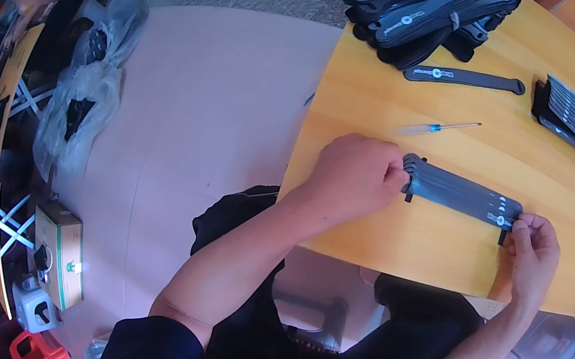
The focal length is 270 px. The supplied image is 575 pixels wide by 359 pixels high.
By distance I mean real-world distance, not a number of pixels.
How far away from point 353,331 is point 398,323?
0.498 metres

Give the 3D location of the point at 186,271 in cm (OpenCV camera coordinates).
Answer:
(-12.5, 10.2, 29.3)

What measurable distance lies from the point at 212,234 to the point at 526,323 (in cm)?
43.7

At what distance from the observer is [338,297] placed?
0.811 metres

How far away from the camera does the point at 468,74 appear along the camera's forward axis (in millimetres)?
303

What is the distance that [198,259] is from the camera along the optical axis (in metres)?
0.286

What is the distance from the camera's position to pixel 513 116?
289 millimetres

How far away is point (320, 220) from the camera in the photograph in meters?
0.255

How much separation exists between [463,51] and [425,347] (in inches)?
17.19

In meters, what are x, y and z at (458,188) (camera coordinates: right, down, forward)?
(0.216, 0.007, 0.299)

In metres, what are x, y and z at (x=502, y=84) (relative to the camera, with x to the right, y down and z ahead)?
(0.302, -0.156, 0.293)

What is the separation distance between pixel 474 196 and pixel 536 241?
11.9 centimetres

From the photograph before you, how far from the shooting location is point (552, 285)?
0.999ft

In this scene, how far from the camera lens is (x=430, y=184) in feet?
1.000

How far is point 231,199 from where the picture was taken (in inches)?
16.69

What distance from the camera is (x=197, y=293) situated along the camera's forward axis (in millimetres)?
274
